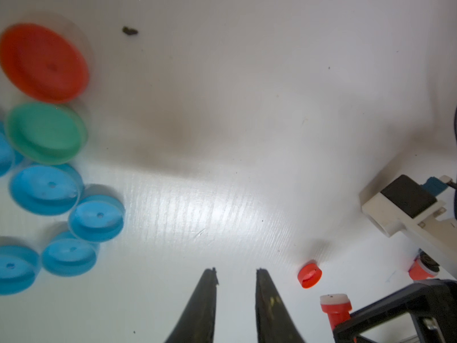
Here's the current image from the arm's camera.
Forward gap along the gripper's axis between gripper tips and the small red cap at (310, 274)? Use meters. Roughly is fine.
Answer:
Something like 0.08 meters.
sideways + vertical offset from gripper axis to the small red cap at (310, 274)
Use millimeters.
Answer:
You'd move 81 millimeters right and 102 millimeters down.
